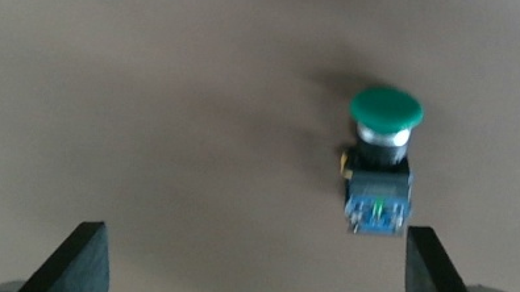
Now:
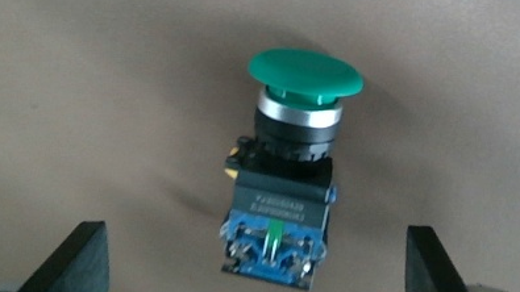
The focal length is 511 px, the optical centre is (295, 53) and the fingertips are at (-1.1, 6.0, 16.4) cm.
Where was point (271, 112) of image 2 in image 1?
[368, 139]
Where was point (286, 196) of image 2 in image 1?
[383, 183]
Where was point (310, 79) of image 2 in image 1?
[390, 119]
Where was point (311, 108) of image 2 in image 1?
[392, 134]
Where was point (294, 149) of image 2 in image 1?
[385, 159]
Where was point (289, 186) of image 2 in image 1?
[384, 177]
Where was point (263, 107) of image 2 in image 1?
[362, 135]
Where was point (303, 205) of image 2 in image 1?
[395, 187]
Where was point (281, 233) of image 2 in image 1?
[382, 204]
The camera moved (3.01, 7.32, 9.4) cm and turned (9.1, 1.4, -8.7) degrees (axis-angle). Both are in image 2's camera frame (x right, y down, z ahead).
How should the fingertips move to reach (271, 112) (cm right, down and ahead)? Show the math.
In image 1: (368, 139)
Lens distortion: small
With the camera's turn undone = (368, 139) rotated by (-9.1, -1.4, 8.7) degrees = (337, 235)
Parallax in y = 235 − 112 = 123 px
Pixels from centre = 235 − 53 = 182 px
Depth = (focal length × move down − pixels from centre × move ahead) / parallax = (511 × 7.32 − 182 × 9.4) / 123 = (3740.52 − 1710.8) / 123 = 2029.72 / 123 = 16.5 cm
Right of the camera = (x − centre x) × depth / focal length = (271 − 295) × 16.5 / 511 = -0.8 cm
Down from the camera = (y − centre y) × depth / focal length = (112 − 53) × 16.5 / 511 = 1.9 cm
From the fingertips = (right, down, depth) − fingertips = (-0.8, 1.9, 16.5) − (-1.1, 6.0, 16.4) = (0.3, -4.1, 0.1) cm
Between the fingers? no
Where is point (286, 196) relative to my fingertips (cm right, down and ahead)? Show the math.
In image 1: (383, 183)
Lens distortion: small
With the camera's turn undone = (383, 183) rotated by (-9.1, -1.4, 8.7) degrees = (347, 285)
Parallax in y = 285 − 196 = 89 px
Pixels from centre = 285 − 53 = 232 px
Depth = (focal length × move down − pixels from centre × move ahead) / parallax = (511 × 7.32 − 232 × 9.4) / 89 = (3740.52 − 2180.8) / 89 = 1559.72 / 89 = 17.5 cm
Right of the camera = (x − centre x) × depth / focal length = (286 − 295) × 17.5 / 511 = -0.3 cm
Down from the camera = (y − centre y) × depth / focal length = (196 − 53) × 17.5 / 511 = 4.9 cm
From the fingertips = (right, down, depth) − fingertips = (-0.3, 4.9, 17.5) − (-1.1, 6.0, 16.4) = (0.8, -1.1, 1.1) cm
Between the fingers? maybe
